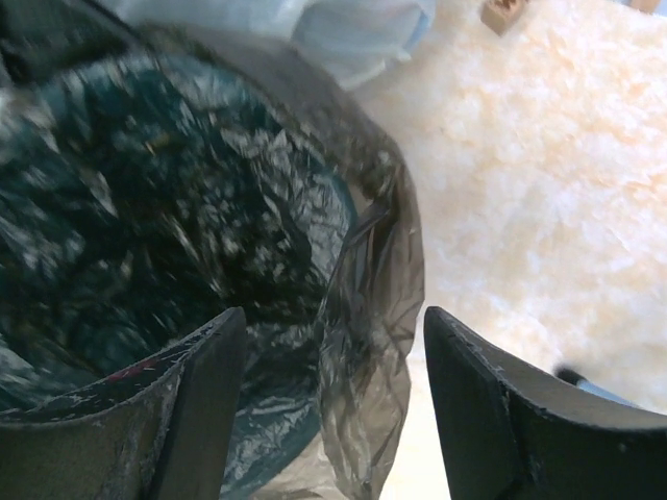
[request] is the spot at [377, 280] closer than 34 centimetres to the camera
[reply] yes
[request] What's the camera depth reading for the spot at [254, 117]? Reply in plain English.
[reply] From the lens, the spot at [254, 117] is about 23.0 centimetres away.
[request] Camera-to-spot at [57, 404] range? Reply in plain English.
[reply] The spot at [57, 404] has a depth from the camera of 7.3 centimetres.
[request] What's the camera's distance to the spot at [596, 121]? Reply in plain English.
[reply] The estimated depth of the spot at [596, 121] from the camera is 46.4 centimetres.
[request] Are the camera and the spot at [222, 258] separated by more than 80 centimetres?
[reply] no
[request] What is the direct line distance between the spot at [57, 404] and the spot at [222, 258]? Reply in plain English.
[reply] The spot at [57, 404] and the spot at [222, 258] sit about 26.9 centimetres from each other.
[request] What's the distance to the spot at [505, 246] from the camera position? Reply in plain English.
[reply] The distance from the camera to the spot at [505, 246] comes out to 47.0 centimetres.
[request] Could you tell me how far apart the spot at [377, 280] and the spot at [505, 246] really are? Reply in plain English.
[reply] The spot at [377, 280] and the spot at [505, 246] are 31.9 centimetres apart.
